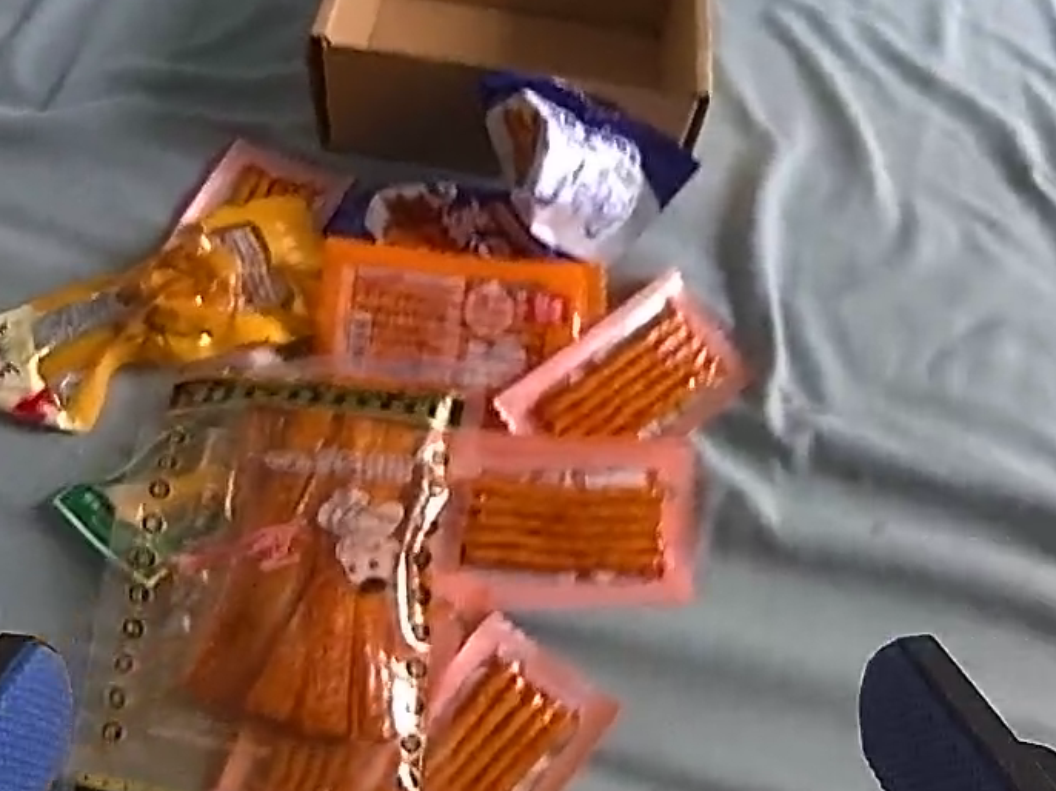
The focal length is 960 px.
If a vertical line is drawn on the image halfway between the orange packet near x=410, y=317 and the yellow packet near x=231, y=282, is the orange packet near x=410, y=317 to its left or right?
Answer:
right
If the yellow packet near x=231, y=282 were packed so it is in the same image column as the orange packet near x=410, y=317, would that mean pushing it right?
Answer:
yes
